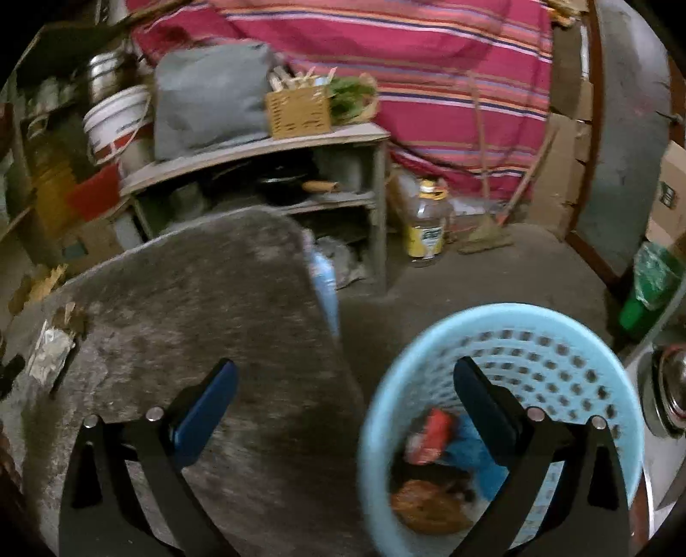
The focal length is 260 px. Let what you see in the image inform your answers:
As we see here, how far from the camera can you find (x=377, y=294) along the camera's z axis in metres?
0.93

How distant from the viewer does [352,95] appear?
0.65 m

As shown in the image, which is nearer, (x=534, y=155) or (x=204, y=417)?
(x=204, y=417)

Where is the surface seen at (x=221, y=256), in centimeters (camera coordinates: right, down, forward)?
(-14.7, -3.1, 29.1)

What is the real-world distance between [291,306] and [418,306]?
711 millimetres

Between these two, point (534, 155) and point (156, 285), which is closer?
point (156, 285)

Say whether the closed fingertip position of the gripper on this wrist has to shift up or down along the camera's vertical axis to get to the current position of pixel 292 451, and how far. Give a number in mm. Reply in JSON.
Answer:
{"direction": "down", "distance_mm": 67}

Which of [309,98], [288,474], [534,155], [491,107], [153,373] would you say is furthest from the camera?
[534,155]

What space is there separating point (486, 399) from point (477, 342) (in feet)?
0.50

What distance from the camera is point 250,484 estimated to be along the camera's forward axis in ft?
0.38

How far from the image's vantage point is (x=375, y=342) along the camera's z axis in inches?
31.26

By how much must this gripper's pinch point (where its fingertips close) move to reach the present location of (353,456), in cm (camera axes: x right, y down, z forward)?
(0.4, 7.0, 0.6)

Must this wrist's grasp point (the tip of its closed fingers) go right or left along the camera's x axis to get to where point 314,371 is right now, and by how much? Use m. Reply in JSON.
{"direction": "left", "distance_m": 0.023}

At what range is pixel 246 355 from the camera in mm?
189

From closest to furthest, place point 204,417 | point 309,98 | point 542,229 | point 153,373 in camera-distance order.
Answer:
point 204,417, point 153,373, point 309,98, point 542,229

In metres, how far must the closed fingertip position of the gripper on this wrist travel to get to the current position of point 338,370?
0.07

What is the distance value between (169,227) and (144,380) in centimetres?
72.9

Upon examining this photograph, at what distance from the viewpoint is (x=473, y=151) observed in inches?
38.37

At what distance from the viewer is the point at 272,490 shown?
11.4 centimetres

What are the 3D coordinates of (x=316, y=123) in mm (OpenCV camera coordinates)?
(-69, -387, 561)

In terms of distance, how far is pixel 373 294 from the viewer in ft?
3.05

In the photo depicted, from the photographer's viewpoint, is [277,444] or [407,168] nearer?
[277,444]

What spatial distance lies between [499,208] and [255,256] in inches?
51.78

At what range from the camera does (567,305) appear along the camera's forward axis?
31.66 inches

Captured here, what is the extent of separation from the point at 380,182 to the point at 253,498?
68.4 centimetres

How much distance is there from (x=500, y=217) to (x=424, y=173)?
1.568ft

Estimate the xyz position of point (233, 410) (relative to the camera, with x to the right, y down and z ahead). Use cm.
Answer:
(-7.7, 9.0, 15.6)
